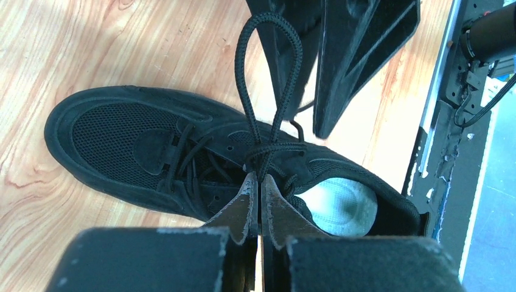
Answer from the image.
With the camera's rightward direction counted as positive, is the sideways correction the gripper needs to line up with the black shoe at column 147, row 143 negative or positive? negative
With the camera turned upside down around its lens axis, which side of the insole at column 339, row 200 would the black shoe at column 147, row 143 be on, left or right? right
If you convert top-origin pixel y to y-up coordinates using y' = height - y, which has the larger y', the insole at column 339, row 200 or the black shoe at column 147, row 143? the black shoe
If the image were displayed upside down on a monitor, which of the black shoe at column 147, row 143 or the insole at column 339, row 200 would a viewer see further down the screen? the black shoe
